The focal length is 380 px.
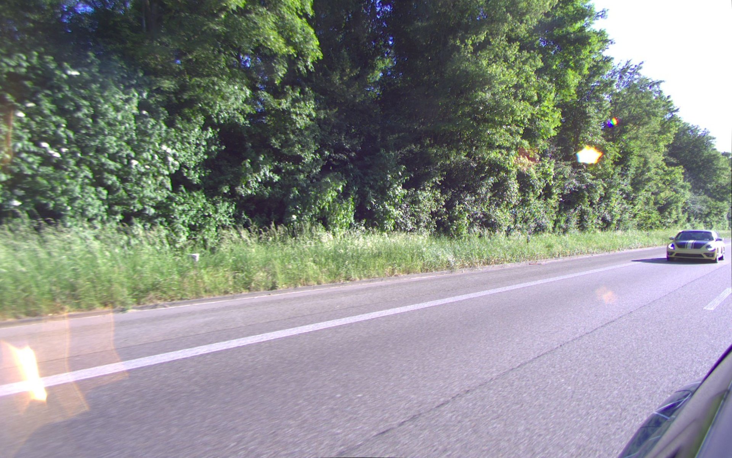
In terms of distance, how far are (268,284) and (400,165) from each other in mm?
8124

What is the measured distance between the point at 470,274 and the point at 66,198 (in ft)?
34.8

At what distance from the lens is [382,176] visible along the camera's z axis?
1518cm

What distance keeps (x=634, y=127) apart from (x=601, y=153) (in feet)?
60.3

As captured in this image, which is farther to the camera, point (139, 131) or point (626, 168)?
point (626, 168)

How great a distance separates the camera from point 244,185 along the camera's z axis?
11.4m

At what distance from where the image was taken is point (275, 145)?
507 inches

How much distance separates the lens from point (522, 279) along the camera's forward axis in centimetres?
1074

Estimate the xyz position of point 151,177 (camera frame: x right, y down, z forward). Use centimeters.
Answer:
(-547, -117, 987)

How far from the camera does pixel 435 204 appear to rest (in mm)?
18592

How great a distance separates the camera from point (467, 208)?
19.7 meters

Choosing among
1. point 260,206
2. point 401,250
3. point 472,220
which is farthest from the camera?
point 472,220

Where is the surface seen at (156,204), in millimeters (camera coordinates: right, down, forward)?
(-5452, -519, 10061)

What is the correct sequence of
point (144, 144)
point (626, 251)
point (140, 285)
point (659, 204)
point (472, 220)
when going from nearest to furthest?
point (140, 285)
point (144, 144)
point (472, 220)
point (626, 251)
point (659, 204)

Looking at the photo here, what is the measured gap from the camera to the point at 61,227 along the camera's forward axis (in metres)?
7.36

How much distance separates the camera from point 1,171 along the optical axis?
766 centimetres

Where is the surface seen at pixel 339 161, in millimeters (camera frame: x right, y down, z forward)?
(-835, -2388, 14825)

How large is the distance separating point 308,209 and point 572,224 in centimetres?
2357

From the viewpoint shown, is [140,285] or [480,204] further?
[480,204]

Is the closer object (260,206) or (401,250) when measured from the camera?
(401,250)

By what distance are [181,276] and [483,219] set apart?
1709 cm

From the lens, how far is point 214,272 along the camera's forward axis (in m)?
8.05

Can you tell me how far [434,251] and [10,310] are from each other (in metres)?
10.6
